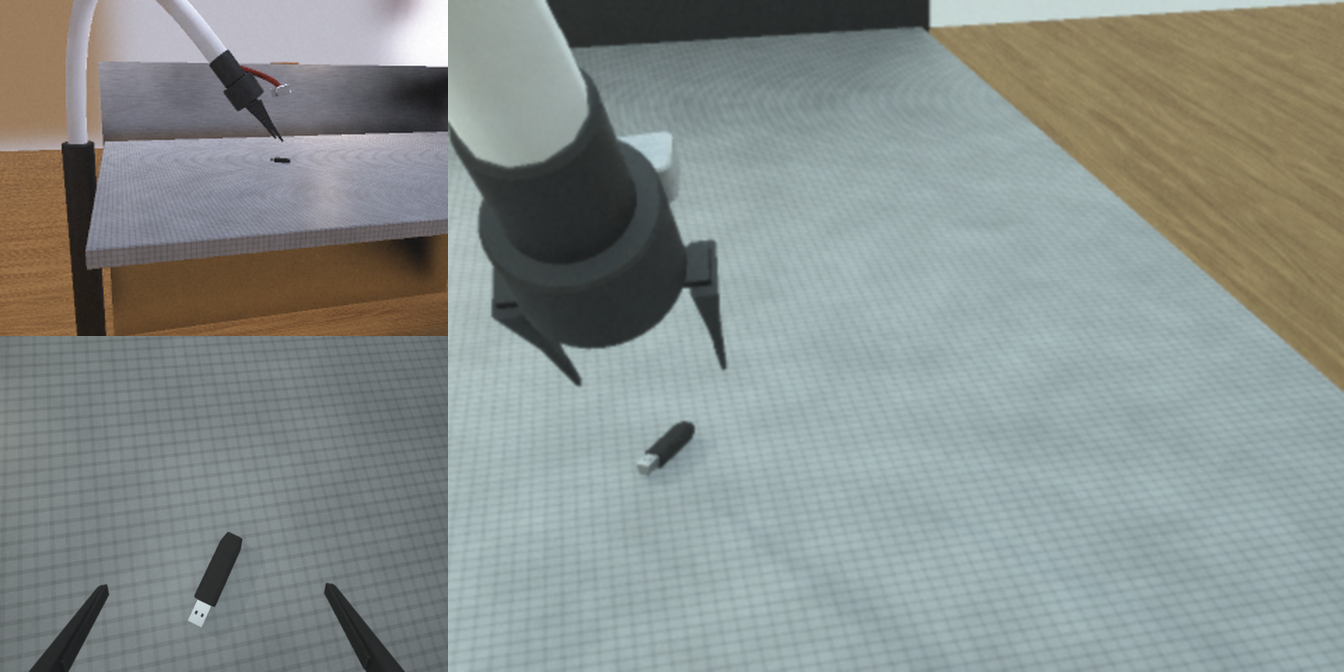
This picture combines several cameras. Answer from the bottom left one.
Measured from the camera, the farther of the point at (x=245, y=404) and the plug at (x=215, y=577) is the point at (x=245, y=404).
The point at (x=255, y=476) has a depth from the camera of 180 mm.
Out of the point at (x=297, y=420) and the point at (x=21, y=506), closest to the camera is the point at (x=21, y=506).
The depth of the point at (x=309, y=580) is 167 mm.
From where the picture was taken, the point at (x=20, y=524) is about 157 mm away.
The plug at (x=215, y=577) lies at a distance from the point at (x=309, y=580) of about 59 mm.
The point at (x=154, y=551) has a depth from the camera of 162 mm.
